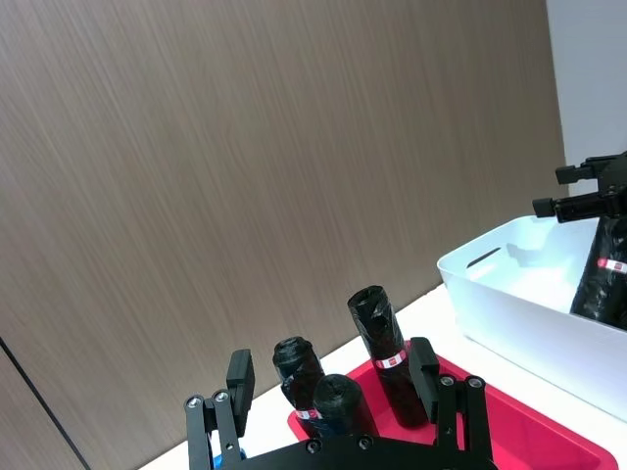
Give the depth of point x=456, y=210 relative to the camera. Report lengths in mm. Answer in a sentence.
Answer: It's roughly 702 millimeters from the lens.
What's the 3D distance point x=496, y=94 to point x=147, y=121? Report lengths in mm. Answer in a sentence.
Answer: They're about 597 millimeters apart.
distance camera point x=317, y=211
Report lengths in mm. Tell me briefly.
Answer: Maybe 582 millimeters.
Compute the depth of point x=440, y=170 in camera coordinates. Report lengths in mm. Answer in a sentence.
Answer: It's roughly 673 millimeters from the lens.
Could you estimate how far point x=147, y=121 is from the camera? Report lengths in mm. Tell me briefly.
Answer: Roughly 467 millimeters from the viewpoint.
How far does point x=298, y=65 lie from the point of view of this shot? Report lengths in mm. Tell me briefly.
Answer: 539 millimeters, roughly.
